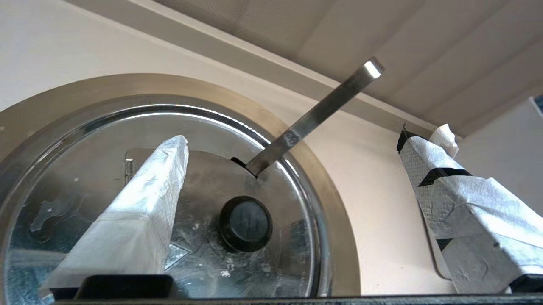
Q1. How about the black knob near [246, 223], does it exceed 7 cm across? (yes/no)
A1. no

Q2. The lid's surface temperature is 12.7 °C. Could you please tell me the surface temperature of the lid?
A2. The lid's surface temperature is 12.7 °C.

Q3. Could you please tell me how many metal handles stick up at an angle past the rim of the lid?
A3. Just one.

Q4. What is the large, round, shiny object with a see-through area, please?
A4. A pot or pan lid.

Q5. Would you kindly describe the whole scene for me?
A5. A round metal and glass lid with a dark knob fills much of the left side, and a metal handle sticks out from under it at an angle. Pale, wrapped gripper fingers reach in from the lower left and the right, the right one with dark bands around it. Behind them are a plain cream surface and a grey-brown ridged area.

